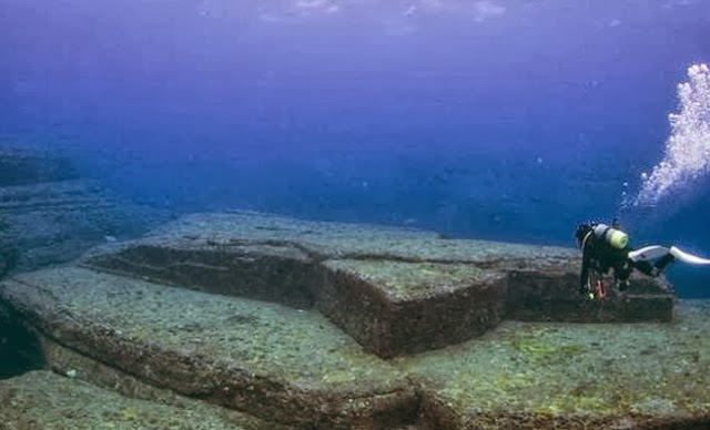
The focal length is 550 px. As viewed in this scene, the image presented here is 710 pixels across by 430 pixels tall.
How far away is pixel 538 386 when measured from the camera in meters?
4.27

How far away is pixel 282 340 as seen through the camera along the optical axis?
5152mm

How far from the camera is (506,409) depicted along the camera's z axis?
153 inches

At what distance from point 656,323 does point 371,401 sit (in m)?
3.86

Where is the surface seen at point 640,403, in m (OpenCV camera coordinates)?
(2.06, 1.37, 3.98)

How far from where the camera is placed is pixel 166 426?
393cm

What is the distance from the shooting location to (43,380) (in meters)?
4.60

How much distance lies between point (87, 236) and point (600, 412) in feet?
30.4

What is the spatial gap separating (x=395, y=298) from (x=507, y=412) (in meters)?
1.38

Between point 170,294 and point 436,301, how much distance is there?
338cm

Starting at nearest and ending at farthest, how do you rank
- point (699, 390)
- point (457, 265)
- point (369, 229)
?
point (699, 390), point (457, 265), point (369, 229)

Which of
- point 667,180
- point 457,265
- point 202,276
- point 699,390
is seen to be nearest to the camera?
point 699,390

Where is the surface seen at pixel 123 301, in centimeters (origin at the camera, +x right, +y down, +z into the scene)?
(-257, 97, 612)

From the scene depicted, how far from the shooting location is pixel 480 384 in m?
4.31

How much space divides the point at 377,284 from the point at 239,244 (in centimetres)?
281

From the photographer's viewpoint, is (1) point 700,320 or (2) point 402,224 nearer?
(1) point 700,320

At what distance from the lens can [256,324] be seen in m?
5.63

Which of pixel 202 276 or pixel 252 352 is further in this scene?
pixel 202 276

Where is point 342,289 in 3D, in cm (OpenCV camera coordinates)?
(-13, 77, 568)

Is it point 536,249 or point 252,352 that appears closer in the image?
point 252,352

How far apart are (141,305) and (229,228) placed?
289 cm

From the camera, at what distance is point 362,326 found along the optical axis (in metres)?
5.18

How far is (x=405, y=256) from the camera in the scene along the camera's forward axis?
6262 mm
